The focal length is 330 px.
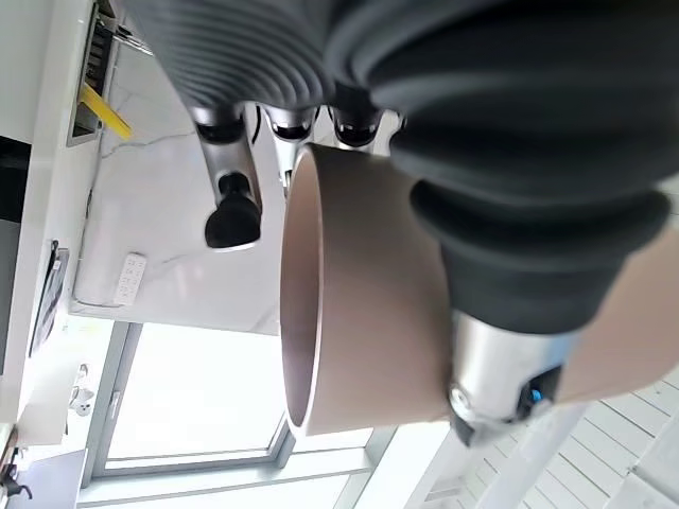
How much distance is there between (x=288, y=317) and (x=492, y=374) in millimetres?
115

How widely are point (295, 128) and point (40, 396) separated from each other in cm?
139.6

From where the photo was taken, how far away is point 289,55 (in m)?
0.068

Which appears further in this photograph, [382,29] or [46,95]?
[46,95]

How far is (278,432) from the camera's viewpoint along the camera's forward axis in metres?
2.517

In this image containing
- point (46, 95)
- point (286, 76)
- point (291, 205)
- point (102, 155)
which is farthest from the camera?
point (102, 155)

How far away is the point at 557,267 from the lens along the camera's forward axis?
0.053 m

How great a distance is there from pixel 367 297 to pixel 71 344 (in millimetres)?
1610

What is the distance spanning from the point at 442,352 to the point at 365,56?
0.240 feet

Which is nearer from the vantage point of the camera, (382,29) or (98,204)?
(382,29)

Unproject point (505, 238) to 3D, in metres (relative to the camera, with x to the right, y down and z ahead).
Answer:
(0.026, -0.006, 0.055)

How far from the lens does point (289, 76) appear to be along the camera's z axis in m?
0.076

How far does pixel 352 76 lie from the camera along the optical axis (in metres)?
0.064

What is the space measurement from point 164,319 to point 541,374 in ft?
5.130

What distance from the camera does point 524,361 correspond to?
0.069 metres

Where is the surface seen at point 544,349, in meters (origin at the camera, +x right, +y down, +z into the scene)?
(0.040, 0.015, 0.066)

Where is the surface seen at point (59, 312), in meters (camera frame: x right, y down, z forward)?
(-0.956, 0.132, 1.105)

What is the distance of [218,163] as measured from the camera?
131 mm

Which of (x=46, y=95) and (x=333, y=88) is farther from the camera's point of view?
(x=46, y=95)

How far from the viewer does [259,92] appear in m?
0.085

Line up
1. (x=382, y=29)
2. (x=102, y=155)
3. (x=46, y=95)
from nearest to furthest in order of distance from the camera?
(x=382, y=29)
(x=46, y=95)
(x=102, y=155)

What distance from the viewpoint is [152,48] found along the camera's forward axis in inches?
3.01

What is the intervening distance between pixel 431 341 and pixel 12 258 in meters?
0.935
